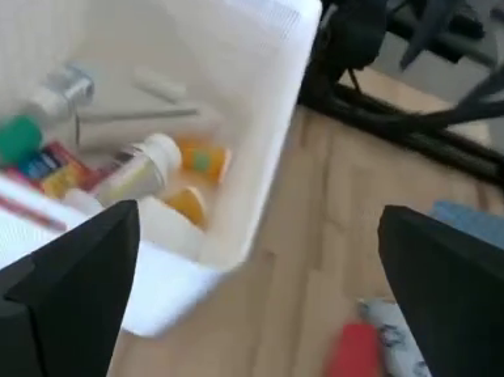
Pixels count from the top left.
the white bottle at pixel x=136, y=169 left or right of hand	left
the white bottle at pixel x=136, y=169 range from camera	43.7 cm
